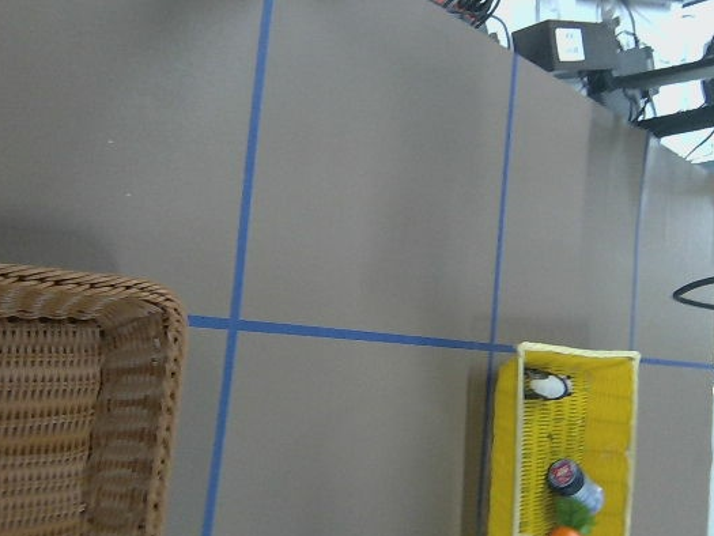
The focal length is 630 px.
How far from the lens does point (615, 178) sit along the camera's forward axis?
3.508ft

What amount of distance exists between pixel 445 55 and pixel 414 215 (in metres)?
0.209

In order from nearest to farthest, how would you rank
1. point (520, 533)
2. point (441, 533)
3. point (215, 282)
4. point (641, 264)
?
point (215, 282)
point (441, 533)
point (520, 533)
point (641, 264)

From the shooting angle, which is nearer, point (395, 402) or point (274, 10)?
point (274, 10)

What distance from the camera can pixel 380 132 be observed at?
2.290 ft

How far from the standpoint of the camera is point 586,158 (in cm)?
100.3

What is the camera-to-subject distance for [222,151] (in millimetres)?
563

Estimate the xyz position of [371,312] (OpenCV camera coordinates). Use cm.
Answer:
(1.6, 4.8, 68.6)

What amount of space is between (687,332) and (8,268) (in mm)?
1243

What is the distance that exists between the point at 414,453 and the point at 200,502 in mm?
272

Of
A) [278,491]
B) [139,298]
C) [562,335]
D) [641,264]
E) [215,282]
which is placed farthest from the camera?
[641,264]

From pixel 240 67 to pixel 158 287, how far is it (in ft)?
0.789

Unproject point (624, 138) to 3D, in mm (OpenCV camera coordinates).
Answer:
(457, -222, 1093)

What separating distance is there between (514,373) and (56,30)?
23.75 inches

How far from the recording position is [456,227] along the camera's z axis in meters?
0.786

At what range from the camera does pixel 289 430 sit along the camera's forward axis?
0.610 metres

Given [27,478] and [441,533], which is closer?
[27,478]

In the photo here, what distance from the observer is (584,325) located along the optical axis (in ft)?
3.257

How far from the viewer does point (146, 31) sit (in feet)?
1.693

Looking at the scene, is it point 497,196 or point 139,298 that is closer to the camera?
point 139,298

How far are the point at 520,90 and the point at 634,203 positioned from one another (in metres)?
0.372

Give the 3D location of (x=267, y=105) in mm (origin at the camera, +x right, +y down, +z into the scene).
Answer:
(-85, -155, 596)

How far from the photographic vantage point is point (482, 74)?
823mm
